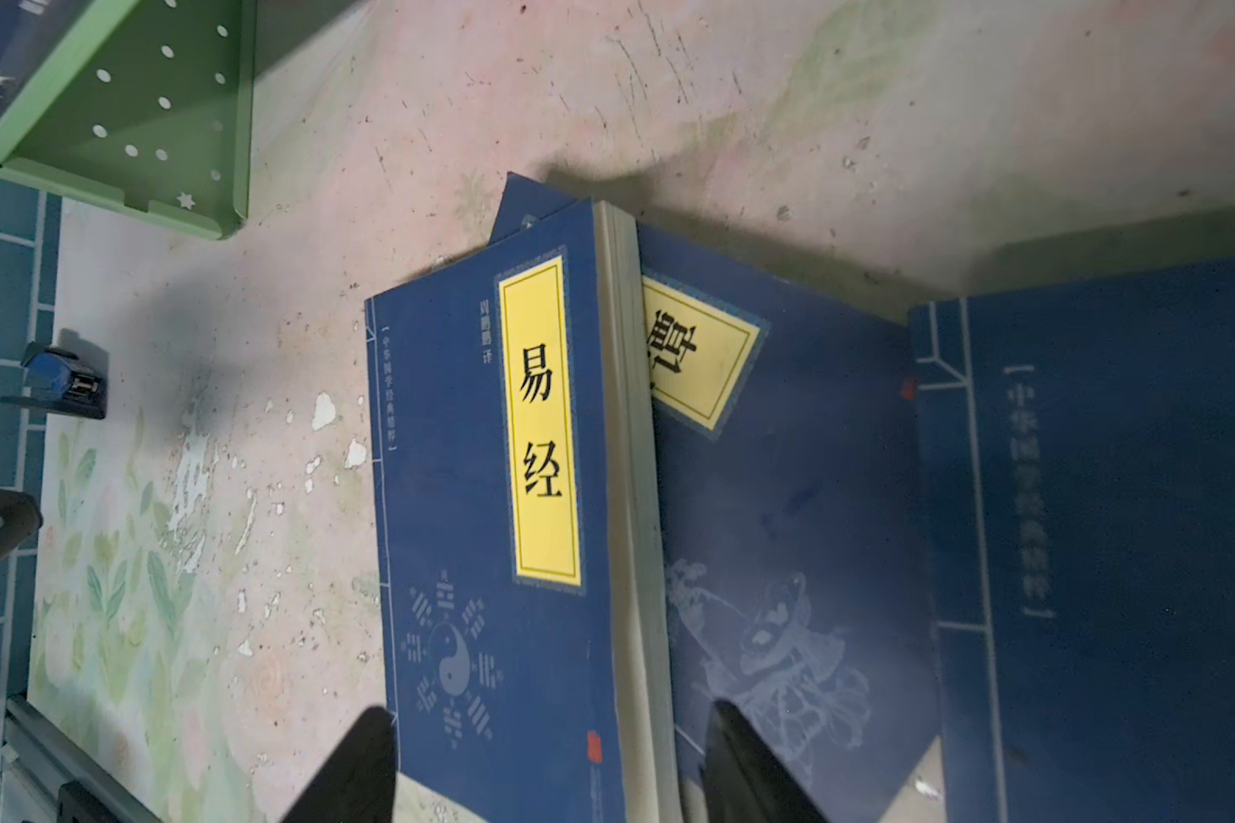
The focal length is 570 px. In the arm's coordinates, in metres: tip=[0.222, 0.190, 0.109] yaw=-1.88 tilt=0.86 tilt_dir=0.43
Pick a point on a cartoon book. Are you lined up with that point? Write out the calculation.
Cartoon book: at (798, 621)
Going straight down, the gripper lands at: (722, 628)
Error right in the image ≈ 0.021 m
Error up in the image ≈ 0.004 m
Image right, in the arm's axes = (cos(yaw), sin(yaw)) = (cos(-1.88), sin(-1.88)) = (-0.304, -0.953)
Image up, in the arm's axes = (-sin(yaw), cos(yaw)) = (0.953, -0.304)
Move = error right × image right + error up × image up = 0.021 × (-0.304, -0.953) + 0.004 × (0.953, -0.304) = (-0.003, -0.021) m
New position = tip + move = (0.222, 0.190) + (-0.003, -0.021) = (0.219, 0.169) m
Length of the move = √((-0.003)² + (-0.021)²) = 0.021 m
Lined up (within 0.02 m)? 0.021 ≥ 0.02, so no
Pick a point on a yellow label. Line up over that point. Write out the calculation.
Yellow label: at (528, 293)
Going straight down, the gripper lands at: (722, 628)
Error right in the image ≈ -0.050 m
Error up in the image ≈ 0.095 m
Image right, in the arm's axes = (cos(yaw), sin(yaw)) = (cos(-1.88), sin(-1.88)) = (-0.304, -0.953)
Image up, in the arm's axes = (-sin(yaw), cos(yaw)) = (0.953, -0.304)
Move = error right × image right + error up × image up = -0.050 × (-0.304, -0.953) + 0.095 × (0.953, -0.304) = (0.106, 0.019) m
New position = tip + move = (0.222, 0.190) + (0.106, 0.019) = (0.328, 0.209) m
Length of the move = √(0.106² + 0.019²) = 0.108 m
Lined up before the move (within 0.02 m)? 0.108 ≥ 0.02, so no
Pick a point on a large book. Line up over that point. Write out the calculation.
Large book: at (528, 688)
Going straight down, the gripper lands at: (722, 628)
Error right in the image ≈ -0.061 m
Error up in the image ≈ -0.024 m
Image right, in the arm's axes = (cos(yaw), sin(yaw)) = (cos(-1.88), sin(-1.88)) = (-0.304, -0.953)
Image up, in the arm's axes = (-sin(yaw), cos(yaw)) = (0.953, -0.304)
Move = error right × image right + error up × image up = -0.061 × (-0.304, -0.953) + (-0.024) × (0.953, -0.304) = (-0.004, 0.065) m
New position = tip + move = (0.222, 0.190) + (-0.004, 0.065) = (0.218, 0.255) m
Length of the move = √((-0.004)² + 0.065²) = 0.065 m
Lined up before the move (within 0.02 m)? 0.065 ≥ 0.02, so no
